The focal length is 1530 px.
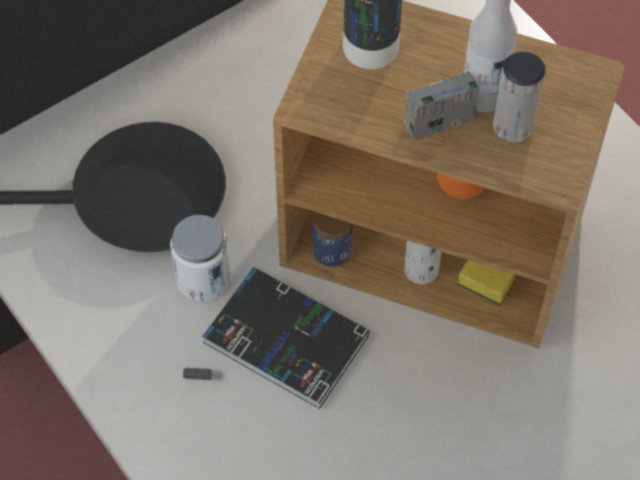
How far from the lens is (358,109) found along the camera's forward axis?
2.03 meters

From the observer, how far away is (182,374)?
7.464 ft

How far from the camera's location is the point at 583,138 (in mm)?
2010

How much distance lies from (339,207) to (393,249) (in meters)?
0.21

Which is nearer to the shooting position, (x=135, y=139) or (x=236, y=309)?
(x=236, y=309)

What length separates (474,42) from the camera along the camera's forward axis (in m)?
1.92

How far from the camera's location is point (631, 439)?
2.22 m

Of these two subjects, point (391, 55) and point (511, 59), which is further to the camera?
point (391, 55)

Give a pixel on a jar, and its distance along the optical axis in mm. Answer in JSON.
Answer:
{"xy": [200, 258], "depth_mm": 2227}

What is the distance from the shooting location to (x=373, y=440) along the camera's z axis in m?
2.22

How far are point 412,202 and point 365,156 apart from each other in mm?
103

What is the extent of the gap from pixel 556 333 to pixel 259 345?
448 mm

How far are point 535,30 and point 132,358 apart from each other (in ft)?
2.93

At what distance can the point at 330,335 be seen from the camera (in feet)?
7.50

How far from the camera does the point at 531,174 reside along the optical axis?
198.2cm

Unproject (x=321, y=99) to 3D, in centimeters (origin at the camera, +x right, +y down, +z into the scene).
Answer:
(0.2, -18.7, 204.2)

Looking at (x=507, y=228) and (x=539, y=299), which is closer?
(x=507, y=228)

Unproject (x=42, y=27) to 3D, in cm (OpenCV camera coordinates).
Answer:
(-42.7, -32.7, 235.9)
